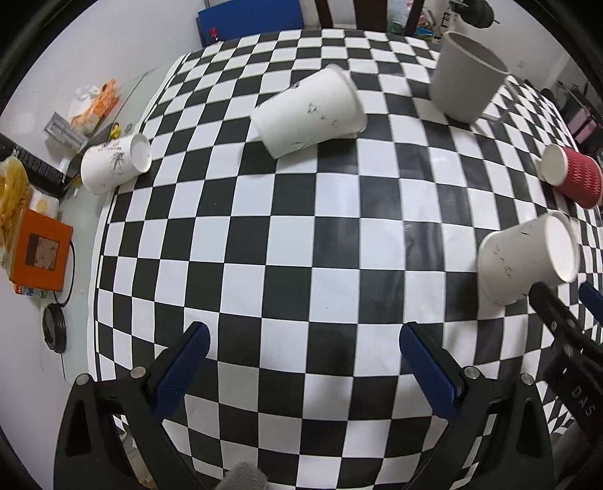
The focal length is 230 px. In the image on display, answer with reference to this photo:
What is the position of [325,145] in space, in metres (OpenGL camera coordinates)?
(0.021, 0.105, -0.204)

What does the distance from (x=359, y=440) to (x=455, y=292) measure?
152mm

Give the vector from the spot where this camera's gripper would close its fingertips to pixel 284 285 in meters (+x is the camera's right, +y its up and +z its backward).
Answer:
(-0.015, 0.011, -0.052)

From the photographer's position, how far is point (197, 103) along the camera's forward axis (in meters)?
0.24

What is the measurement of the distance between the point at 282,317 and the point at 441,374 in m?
0.13

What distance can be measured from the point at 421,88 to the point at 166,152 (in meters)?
0.34

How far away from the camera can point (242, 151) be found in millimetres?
214

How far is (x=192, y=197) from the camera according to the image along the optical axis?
210 millimetres

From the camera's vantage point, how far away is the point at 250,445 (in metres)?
0.15

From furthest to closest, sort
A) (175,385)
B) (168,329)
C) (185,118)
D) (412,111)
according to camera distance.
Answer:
(185,118) → (412,111) → (168,329) → (175,385)

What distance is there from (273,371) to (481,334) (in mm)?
186

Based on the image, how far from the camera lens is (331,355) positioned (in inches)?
6.59

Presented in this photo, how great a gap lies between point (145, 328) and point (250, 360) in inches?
4.68

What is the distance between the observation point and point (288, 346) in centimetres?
17.2

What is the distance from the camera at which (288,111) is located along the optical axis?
0.513 ft

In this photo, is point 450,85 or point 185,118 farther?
point 185,118

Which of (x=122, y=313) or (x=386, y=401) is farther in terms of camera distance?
(x=122, y=313)

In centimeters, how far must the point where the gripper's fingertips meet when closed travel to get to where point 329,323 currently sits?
5.0

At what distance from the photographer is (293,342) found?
6.80 inches

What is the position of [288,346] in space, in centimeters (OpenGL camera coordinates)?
(-1.1, -7.2, -17.2)

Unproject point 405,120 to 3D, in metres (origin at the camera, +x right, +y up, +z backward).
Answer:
(0.111, 0.146, -0.203)

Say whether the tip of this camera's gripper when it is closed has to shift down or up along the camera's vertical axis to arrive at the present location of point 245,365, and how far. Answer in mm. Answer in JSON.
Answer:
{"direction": "down", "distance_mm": 56}

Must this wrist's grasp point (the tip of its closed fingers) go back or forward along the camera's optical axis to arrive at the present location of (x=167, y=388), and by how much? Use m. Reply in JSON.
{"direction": "back", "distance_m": 0.067}

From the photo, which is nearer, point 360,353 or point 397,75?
point 360,353

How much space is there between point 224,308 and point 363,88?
0.28 m

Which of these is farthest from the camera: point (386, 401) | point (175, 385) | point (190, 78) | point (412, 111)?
point (190, 78)

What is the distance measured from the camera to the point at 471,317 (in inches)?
6.21
